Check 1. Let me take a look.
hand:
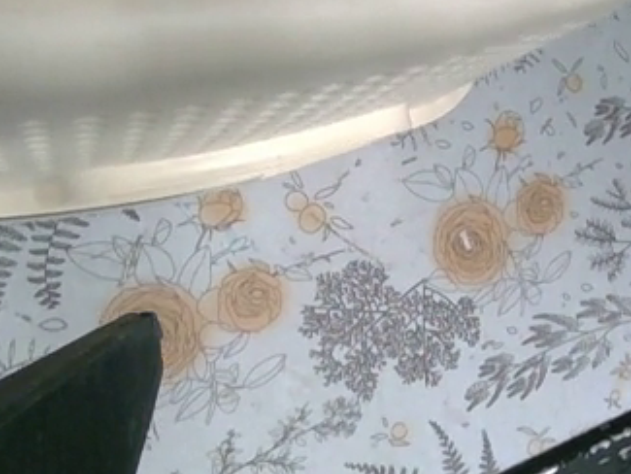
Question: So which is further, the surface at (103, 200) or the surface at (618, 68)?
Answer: surface at (618, 68)

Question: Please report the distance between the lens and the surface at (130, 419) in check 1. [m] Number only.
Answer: 0.139

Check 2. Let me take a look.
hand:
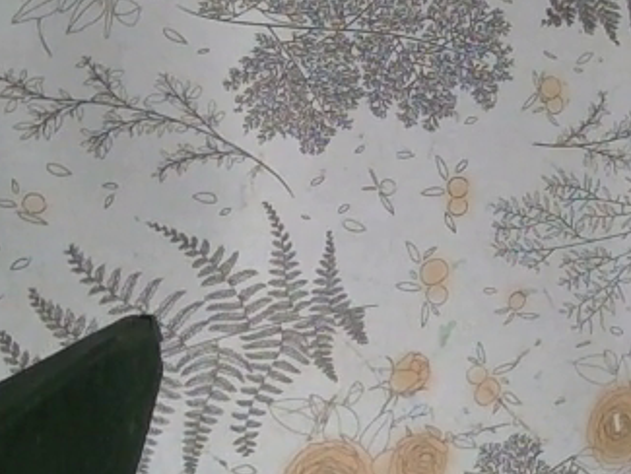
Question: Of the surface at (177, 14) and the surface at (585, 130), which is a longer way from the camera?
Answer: surface at (585, 130)

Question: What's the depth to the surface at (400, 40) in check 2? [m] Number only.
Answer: 0.331

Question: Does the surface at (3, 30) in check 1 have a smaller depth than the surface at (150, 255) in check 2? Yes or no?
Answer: yes

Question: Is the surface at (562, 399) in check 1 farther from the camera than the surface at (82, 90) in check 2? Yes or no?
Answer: yes

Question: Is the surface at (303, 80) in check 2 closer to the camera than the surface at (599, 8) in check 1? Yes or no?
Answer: no

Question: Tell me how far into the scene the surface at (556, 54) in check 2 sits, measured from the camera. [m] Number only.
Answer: 0.352

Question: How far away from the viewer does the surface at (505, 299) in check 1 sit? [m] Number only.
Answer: 0.387

